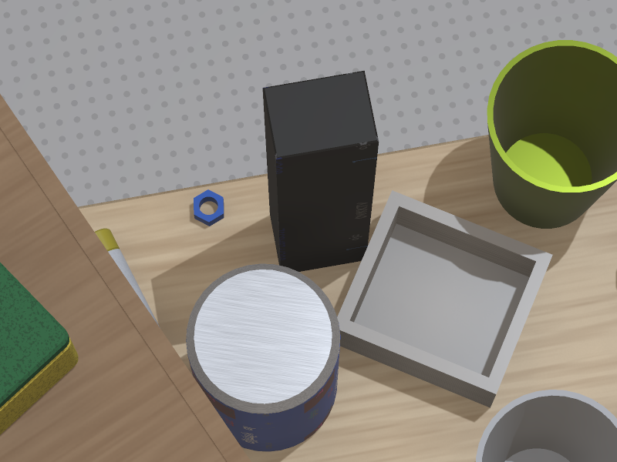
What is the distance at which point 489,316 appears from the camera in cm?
109.1

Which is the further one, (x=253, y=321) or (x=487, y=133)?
(x=487, y=133)

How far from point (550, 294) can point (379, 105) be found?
0.696 metres

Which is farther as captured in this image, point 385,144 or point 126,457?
point 385,144

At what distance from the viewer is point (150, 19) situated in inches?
70.78

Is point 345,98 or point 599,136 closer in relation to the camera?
point 345,98

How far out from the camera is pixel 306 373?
973 mm

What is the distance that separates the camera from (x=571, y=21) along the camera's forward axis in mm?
1798

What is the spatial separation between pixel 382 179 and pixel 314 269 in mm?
63

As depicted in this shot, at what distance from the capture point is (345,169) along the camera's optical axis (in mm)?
942

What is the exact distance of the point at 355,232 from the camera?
104.6 cm

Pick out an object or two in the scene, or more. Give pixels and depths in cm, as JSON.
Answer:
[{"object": "tray", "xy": [441, 298], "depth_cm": 109.4}, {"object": "box", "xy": [320, 169], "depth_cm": 93.6}]

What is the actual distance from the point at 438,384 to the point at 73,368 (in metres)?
0.452

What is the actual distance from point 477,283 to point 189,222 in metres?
0.159

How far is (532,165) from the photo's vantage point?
3.656ft

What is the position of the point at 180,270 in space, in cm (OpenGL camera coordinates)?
(-6.9, -2.1, -110.2)

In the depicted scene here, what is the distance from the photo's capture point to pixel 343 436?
107.6 cm

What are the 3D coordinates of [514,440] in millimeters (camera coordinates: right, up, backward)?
(105, -107, -1047)
